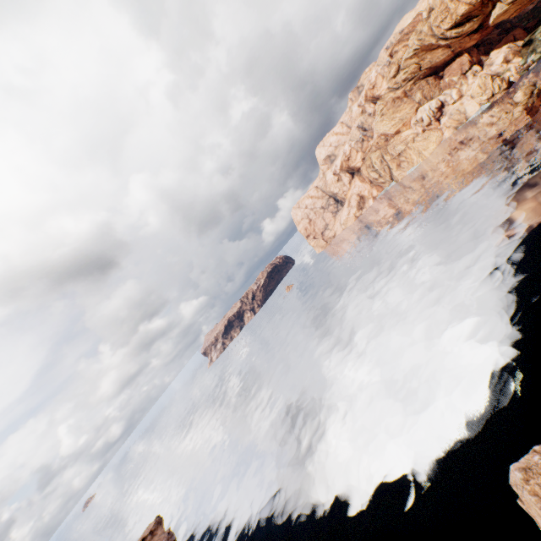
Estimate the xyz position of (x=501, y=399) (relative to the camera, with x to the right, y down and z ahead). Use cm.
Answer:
(2134, 1190, 2497)

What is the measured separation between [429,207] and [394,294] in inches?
1188

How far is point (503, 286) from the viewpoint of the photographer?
110 ft

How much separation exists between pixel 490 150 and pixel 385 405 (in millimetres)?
64068

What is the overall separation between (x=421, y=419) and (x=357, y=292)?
40.5 metres

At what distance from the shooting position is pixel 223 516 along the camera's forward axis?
49156mm

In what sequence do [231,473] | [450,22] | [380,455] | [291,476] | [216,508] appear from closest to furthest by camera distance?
[380,455]
[291,476]
[216,508]
[231,473]
[450,22]

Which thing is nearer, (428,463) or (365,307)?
(428,463)

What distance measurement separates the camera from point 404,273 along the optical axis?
5603cm

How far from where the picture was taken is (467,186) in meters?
59.6

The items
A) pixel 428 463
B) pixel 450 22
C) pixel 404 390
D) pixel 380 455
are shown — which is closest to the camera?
pixel 428 463

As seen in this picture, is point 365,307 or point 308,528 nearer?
point 308,528

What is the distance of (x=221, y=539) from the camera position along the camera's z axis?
44.8 metres

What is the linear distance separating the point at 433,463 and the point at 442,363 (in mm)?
11444

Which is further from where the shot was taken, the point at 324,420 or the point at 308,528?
the point at 324,420

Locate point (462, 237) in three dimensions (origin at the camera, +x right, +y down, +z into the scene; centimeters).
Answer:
(3395, -574, 4775)

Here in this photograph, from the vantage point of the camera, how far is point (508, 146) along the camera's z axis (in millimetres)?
56969

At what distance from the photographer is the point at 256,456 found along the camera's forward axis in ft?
177

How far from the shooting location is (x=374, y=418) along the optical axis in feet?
118

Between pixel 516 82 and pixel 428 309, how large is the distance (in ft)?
283

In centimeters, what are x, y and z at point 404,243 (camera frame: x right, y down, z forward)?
(3294, -675, 6650)

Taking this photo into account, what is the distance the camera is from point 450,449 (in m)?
25.6

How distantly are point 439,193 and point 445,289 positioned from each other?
3932 centimetres
